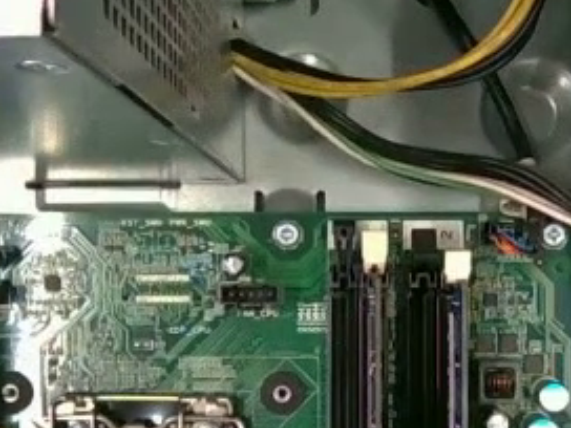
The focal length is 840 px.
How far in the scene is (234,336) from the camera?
9.06 inches

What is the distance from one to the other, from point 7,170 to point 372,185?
98 millimetres

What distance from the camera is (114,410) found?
9.05 inches

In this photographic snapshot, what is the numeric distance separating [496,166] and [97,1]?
14.1cm

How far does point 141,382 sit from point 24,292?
0.04 meters

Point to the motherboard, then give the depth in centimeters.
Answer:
(198, 317), 23.1 centimeters

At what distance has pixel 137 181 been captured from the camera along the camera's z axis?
23.7 centimetres

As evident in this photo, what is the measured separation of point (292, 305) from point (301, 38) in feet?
0.25

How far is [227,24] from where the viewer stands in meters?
0.22

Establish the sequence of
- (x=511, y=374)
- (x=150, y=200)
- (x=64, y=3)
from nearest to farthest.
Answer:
(x=64, y=3) < (x=511, y=374) < (x=150, y=200)

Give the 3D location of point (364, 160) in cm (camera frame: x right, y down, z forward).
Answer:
(2.1, -1.4, 22.5)

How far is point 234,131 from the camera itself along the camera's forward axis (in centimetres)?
22.6

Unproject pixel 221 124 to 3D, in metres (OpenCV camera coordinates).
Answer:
(-0.015, -0.021, 0.203)

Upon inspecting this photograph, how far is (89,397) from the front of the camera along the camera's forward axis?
228 millimetres

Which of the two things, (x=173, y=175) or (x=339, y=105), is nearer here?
(x=173, y=175)

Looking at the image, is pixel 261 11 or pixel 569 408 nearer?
pixel 569 408

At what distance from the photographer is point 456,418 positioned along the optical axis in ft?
0.68

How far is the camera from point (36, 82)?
11.3 cm
